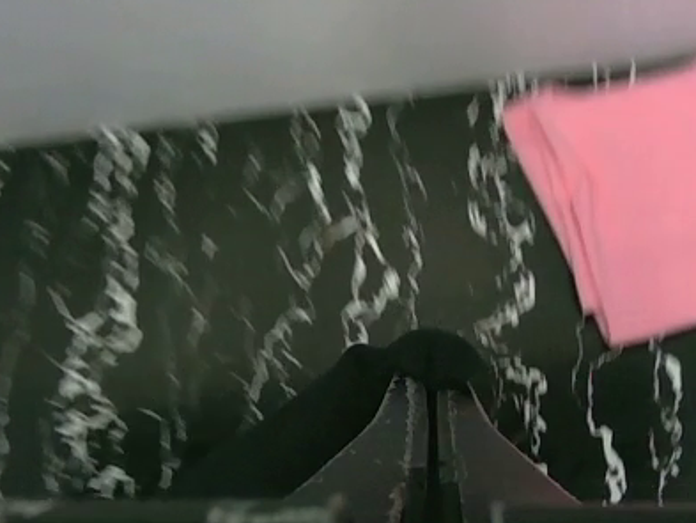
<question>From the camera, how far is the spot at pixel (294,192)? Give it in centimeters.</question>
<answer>61.1 cm</answer>
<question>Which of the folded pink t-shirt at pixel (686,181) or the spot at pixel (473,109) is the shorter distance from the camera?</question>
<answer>The folded pink t-shirt at pixel (686,181)</answer>
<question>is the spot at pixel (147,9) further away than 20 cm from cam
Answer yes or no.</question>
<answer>Yes</answer>
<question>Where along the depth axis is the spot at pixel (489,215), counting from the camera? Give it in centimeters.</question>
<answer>56.5 cm</answer>
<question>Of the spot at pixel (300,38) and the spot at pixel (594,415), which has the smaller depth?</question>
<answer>The spot at pixel (594,415)</answer>
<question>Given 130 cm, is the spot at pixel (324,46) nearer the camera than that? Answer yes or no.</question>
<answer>Yes</answer>
